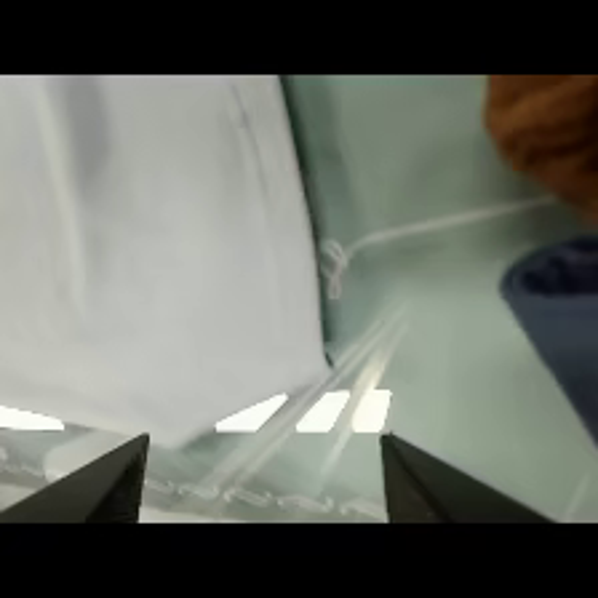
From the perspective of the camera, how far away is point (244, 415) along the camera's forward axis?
269 millimetres

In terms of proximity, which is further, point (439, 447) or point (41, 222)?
point (41, 222)

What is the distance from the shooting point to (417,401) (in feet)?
0.689

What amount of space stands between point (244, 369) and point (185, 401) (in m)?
0.049

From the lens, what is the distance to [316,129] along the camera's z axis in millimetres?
183

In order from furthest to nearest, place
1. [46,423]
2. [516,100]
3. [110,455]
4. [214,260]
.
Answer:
[46,423] > [214,260] > [110,455] > [516,100]

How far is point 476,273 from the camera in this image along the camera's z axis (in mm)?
175

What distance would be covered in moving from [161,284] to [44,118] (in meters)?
0.083

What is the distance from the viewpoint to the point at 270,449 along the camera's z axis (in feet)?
0.887

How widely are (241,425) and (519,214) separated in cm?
15.4

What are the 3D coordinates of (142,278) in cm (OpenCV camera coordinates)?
(-5.0, -2.4, 26.4)

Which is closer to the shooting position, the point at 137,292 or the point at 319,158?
the point at 319,158

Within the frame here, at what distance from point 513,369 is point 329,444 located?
8.6 cm

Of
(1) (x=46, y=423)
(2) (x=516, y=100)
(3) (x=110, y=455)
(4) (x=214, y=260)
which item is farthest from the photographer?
(1) (x=46, y=423)

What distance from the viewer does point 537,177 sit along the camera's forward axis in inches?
5.01

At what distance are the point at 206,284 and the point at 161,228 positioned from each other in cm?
2.9

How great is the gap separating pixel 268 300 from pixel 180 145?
0.208ft

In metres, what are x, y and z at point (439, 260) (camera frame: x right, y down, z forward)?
(0.053, -0.022, 0.180)

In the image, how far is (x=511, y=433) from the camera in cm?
19.6

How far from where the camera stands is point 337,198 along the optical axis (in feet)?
0.623

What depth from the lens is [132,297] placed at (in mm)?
274

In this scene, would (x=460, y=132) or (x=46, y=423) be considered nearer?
(x=460, y=132)

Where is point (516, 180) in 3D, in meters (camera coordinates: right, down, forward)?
(0.066, -0.039, 0.157)
